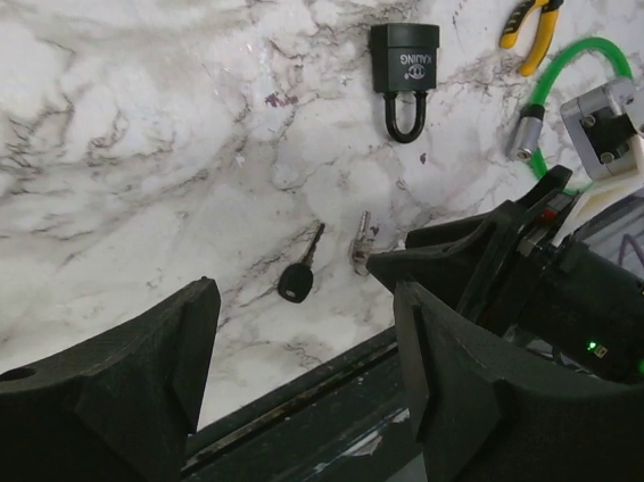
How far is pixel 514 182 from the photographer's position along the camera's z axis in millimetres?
471

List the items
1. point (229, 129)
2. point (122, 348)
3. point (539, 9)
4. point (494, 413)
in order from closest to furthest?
point (494, 413) → point (122, 348) → point (229, 129) → point (539, 9)

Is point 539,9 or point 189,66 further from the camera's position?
point 539,9

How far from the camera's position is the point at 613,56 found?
530mm

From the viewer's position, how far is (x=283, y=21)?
0.295m

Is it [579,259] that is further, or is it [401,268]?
[401,268]

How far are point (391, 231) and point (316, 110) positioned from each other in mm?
124

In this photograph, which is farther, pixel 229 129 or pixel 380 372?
pixel 380 372

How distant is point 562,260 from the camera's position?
226mm

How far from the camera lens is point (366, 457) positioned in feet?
1.347

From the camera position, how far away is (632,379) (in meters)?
0.208

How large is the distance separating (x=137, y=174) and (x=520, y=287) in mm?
222

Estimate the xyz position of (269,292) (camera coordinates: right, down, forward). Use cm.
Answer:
(-3.8, 3.8, 32.6)

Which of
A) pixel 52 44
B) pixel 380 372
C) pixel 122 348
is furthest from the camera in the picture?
pixel 380 372

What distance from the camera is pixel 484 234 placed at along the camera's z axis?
228mm

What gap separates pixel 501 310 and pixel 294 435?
0.689 ft

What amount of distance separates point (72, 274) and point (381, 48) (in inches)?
10.03

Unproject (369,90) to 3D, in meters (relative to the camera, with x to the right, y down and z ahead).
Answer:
(0.037, -0.117, 0.344)

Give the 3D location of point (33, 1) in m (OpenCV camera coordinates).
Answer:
(-0.144, -0.120, 0.220)

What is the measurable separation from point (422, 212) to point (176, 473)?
327 millimetres

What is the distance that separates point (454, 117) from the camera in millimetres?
403

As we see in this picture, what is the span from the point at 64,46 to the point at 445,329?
241 millimetres

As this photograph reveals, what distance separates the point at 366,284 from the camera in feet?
1.239
